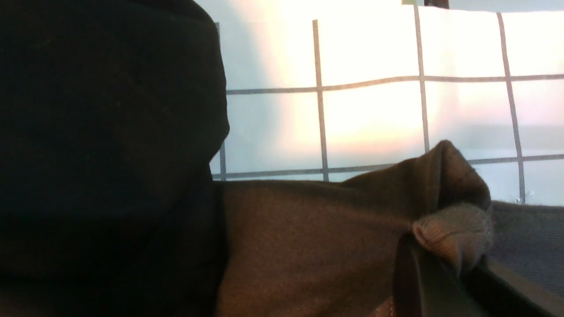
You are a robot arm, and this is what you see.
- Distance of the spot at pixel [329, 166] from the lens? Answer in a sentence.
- It's about 17.9 cm away.
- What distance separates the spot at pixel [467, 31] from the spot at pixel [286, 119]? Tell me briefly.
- Approximately 9.5 cm.
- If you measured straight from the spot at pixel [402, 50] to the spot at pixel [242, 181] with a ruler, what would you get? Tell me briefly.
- Just about 9.6 cm.
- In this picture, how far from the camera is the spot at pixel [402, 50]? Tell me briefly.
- 18.6 cm.
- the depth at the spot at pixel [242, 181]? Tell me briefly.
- Approximately 17.1 cm.
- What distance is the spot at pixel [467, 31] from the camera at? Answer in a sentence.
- I'd estimate 18.8 cm.
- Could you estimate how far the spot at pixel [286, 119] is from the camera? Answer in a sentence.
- It's 18.1 cm away.
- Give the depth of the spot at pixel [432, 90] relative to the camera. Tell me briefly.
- About 18.3 cm from the camera.
